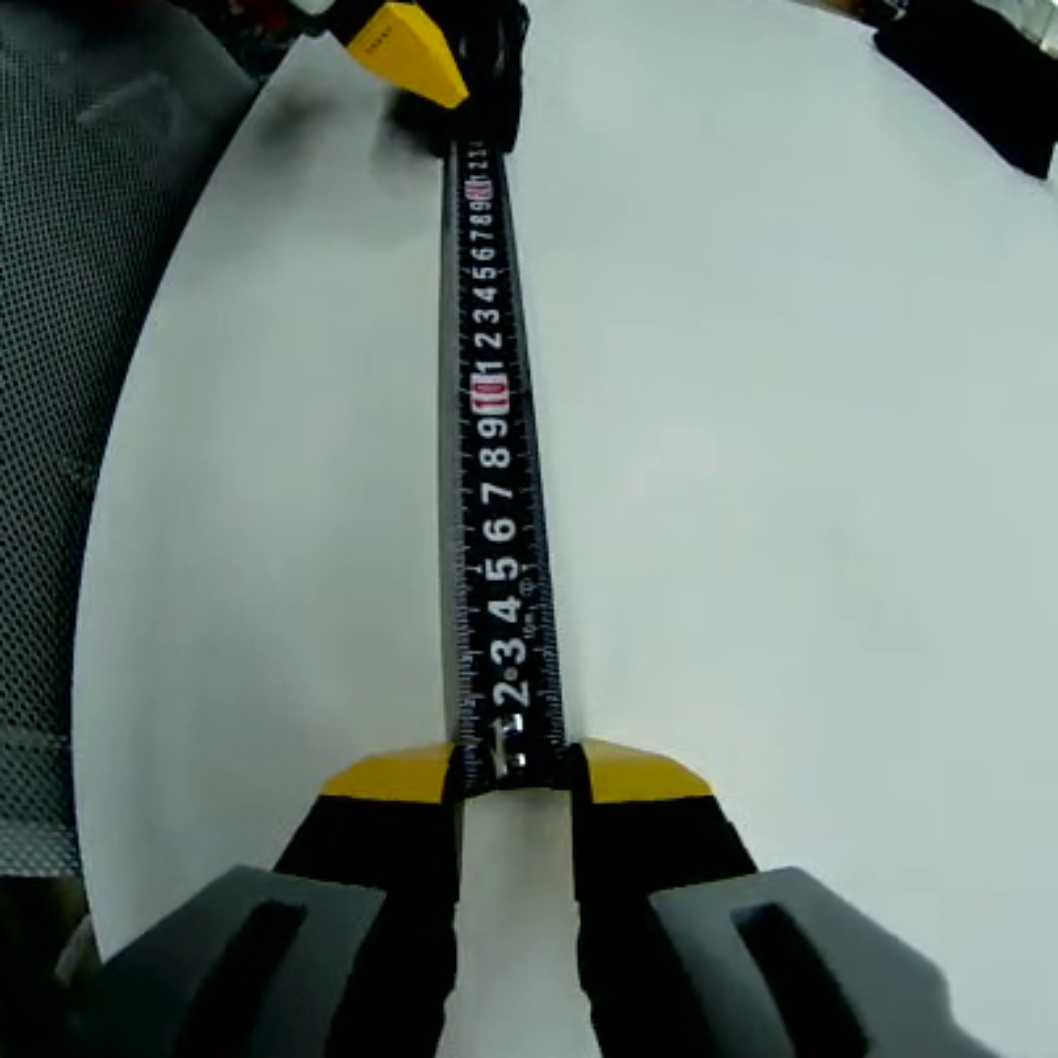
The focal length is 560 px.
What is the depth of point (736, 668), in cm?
13.2
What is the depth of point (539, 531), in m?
0.136
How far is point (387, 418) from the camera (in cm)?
16.6
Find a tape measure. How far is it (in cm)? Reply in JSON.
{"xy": [510, 718], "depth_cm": 11.7}
